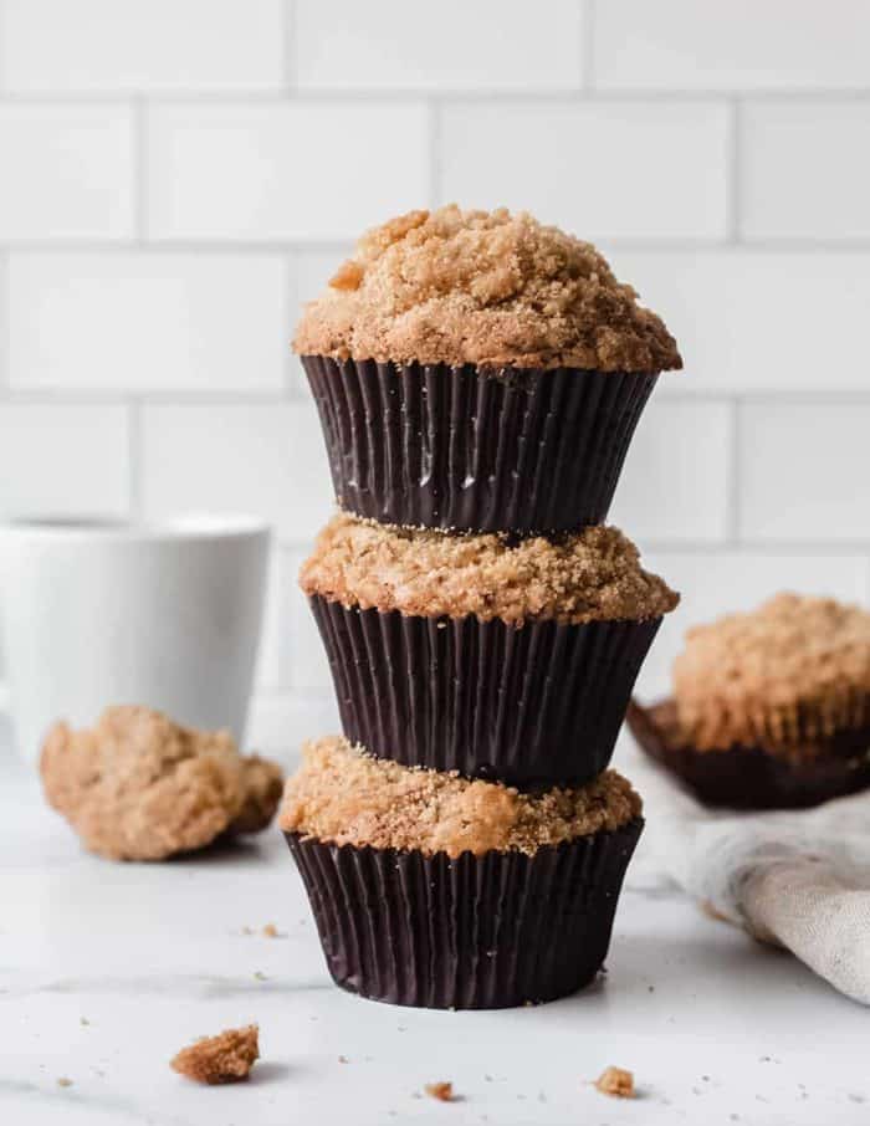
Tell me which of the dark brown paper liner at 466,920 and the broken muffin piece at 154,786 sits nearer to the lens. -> the dark brown paper liner
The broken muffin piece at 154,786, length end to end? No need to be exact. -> 2 inches
